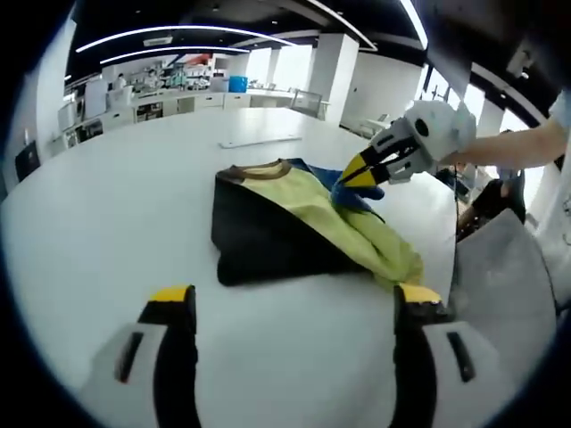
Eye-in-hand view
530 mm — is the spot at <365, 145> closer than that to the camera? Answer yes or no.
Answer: no
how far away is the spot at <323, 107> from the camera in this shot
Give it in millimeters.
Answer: 3458 mm
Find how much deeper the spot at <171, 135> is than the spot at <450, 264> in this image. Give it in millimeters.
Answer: 232 mm
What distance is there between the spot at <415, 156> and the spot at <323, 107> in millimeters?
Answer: 3866 mm
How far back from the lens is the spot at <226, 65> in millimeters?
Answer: 4015 mm
